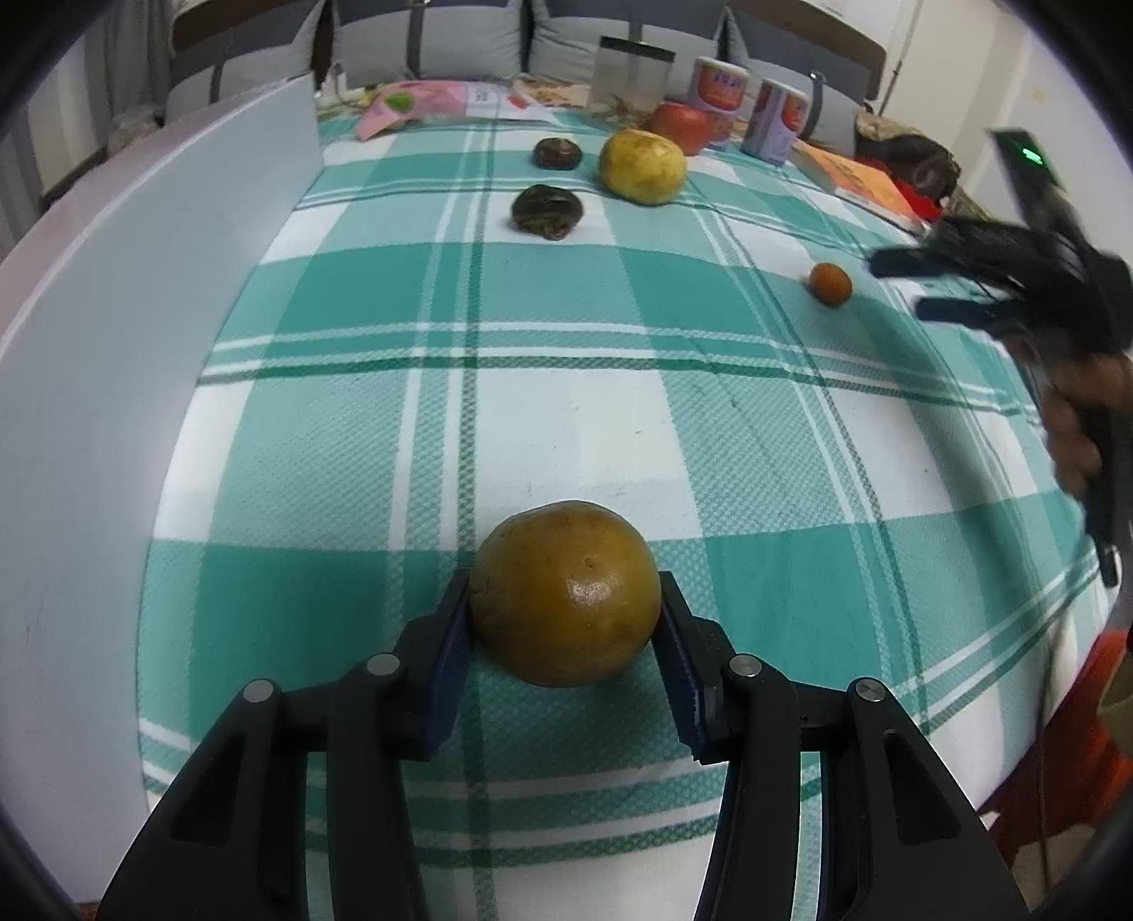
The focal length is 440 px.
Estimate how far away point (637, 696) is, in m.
0.12
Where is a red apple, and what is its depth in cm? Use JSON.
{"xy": [686, 126], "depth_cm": 32.9}
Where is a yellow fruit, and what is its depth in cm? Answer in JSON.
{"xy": [643, 167], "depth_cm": 23.9}
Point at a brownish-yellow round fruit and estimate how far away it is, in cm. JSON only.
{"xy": [564, 586], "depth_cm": 8.7}
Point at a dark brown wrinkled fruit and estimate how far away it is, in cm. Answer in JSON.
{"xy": [549, 212], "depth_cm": 21.4}
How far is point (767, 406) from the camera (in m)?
0.18
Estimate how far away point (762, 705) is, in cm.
6.3
